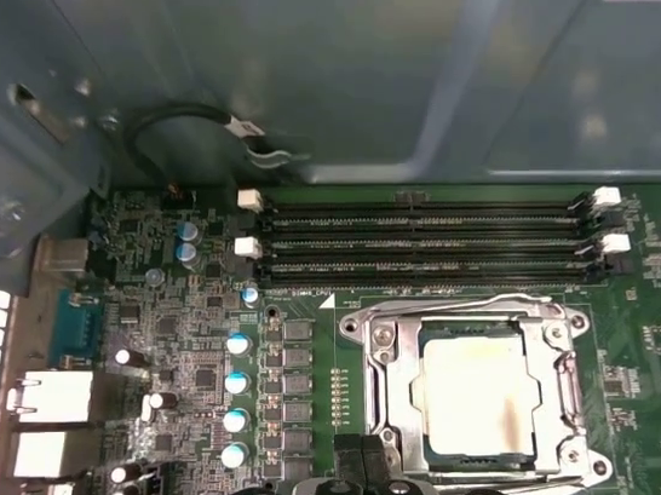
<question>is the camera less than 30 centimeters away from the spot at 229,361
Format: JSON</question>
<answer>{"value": true}</answer>
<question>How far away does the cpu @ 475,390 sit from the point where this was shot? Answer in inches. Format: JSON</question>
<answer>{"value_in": 7.1}</answer>
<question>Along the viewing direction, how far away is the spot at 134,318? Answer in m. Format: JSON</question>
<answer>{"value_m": 0.196}</answer>
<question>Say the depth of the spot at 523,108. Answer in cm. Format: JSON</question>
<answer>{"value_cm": 16.5}</answer>
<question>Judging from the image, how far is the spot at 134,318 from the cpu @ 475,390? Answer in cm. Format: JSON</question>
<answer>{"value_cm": 13.8}</answer>
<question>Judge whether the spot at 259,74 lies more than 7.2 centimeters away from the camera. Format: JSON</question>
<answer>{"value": true}</answer>
